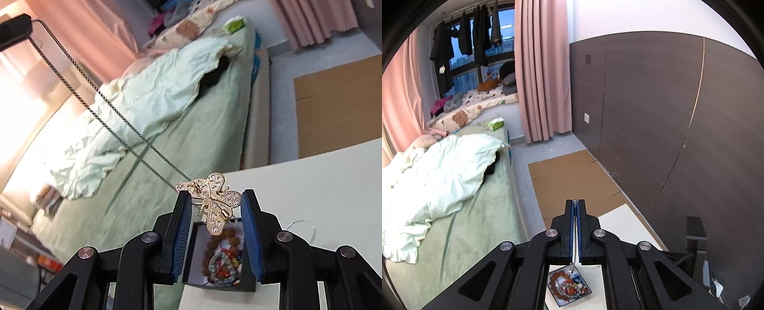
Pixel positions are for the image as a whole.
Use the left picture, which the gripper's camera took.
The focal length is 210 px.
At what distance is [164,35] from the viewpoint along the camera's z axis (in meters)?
1.798

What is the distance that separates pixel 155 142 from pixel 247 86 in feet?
1.518

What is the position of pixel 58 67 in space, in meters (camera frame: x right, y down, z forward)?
(-1.664, -1.025, 2.097)

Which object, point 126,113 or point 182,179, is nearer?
point 182,179

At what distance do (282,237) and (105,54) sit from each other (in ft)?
8.104

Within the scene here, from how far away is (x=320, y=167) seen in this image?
0.338 metres

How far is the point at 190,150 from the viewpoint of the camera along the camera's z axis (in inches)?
25.63

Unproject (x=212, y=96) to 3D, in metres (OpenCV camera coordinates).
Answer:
(0.080, -0.227, 0.800)

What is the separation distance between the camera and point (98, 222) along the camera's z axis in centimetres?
72.6

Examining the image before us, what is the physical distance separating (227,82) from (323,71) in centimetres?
82.6

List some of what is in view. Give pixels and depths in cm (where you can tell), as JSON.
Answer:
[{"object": "thin dark chain", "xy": [108, 102]}, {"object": "white table", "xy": [350, 199], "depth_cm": 26.5}, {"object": "open black jewelry box", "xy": [222, 265], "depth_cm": 31.9}, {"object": "gold filigree butterfly pendant", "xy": [216, 203], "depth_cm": 13.2}]

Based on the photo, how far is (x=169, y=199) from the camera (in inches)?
21.96

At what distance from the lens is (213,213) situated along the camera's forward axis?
0.419ft

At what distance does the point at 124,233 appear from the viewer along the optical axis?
0.582 meters

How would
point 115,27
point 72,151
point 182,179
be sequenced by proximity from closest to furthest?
point 182,179
point 72,151
point 115,27

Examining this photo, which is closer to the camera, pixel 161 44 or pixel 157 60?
pixel 157 60

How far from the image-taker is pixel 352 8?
0.936 m

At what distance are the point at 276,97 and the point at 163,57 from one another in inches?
31.85
